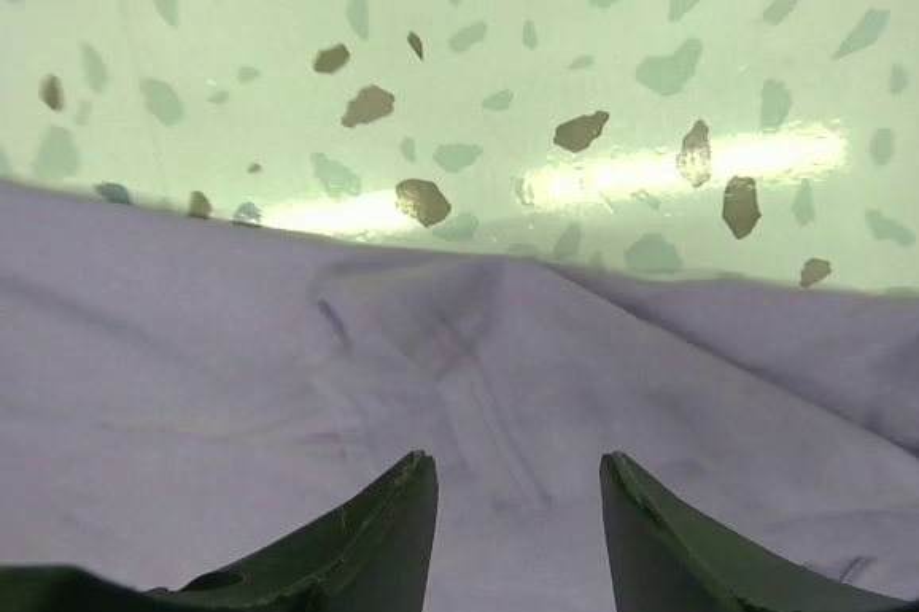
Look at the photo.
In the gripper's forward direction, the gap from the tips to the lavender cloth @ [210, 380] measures 8.6 centimetres.
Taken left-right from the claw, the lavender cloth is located 12.7 centimetres left.
